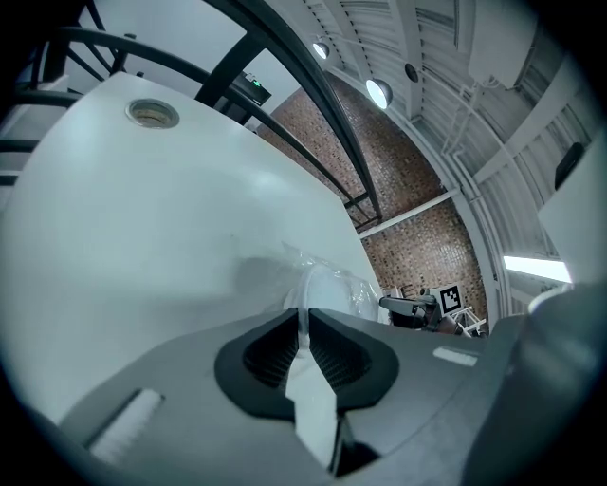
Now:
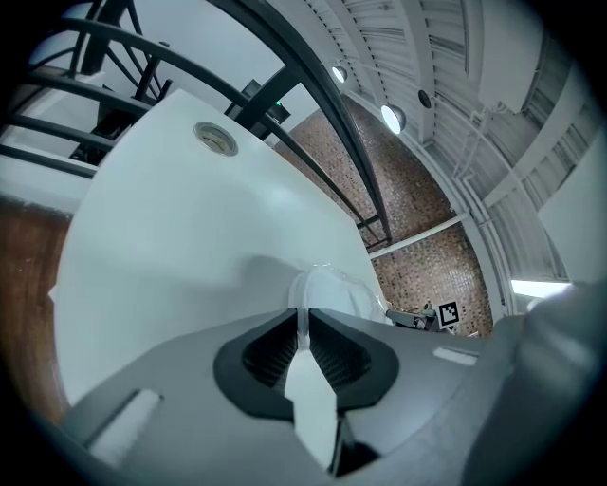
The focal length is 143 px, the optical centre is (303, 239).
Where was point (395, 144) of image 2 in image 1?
[382, 120]
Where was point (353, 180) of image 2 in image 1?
[340, 159]
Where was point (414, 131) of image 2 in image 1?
[402, 106]
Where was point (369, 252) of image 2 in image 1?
[359, 231]
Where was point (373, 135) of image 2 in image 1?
[358, 111]
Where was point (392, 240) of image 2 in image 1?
[382, 218]
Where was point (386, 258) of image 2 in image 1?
[377, 237]
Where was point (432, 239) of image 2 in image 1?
[422, 216]
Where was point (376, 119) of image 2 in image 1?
[361, 94]
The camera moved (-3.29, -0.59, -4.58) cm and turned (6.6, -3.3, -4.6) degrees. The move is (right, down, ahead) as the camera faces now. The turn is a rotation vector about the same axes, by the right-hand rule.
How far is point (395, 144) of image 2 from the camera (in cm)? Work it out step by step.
Match in image 1: (382, 120)
Lens distortion: too large to triangulate
Depth by eye ≈ 277.0 cm
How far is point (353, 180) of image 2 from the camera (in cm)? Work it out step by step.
Match in image 1: (340, 159)
Lens distortion: too large to triangulate
Depth by eye ≈ 329.6 cm
